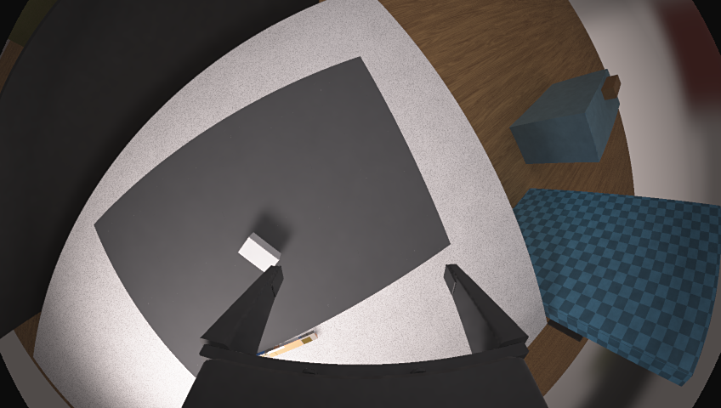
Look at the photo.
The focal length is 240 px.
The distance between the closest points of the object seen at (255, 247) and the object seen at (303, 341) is 15.7 cm.
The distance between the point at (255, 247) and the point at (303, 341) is 21.8 cm.
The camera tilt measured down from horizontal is 76°.
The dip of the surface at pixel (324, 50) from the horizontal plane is 0°.
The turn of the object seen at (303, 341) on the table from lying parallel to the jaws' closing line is 24°.
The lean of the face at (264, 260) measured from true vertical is 90°.
